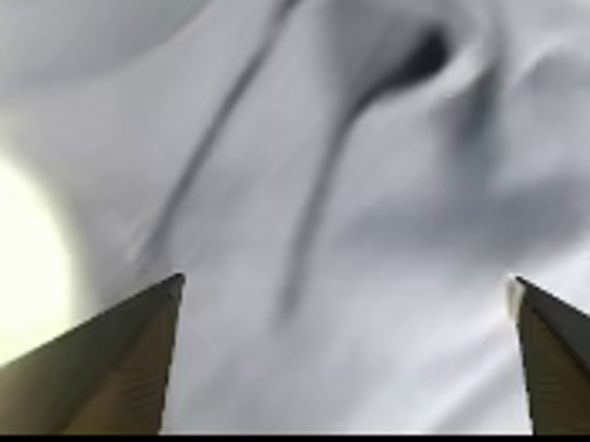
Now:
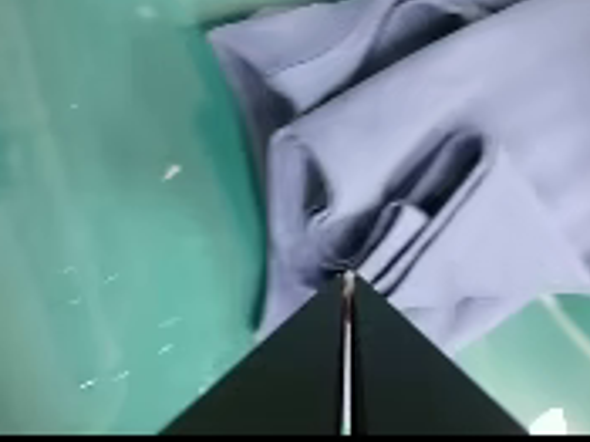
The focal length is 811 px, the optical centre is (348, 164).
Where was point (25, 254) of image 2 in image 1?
out of view
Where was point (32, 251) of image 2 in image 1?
out of view
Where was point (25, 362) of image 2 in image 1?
out of view
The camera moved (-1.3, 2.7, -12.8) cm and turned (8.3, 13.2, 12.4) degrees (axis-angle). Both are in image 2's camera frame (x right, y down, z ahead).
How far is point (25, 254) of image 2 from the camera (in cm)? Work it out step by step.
Match in image 1: out of view, so can't triangulate
Depth by eye ≈ 30.0 cm
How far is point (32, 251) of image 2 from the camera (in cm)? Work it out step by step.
Match in image 1: out of view, so can't triangulate
Depth by eye ≈ 30.1 cm
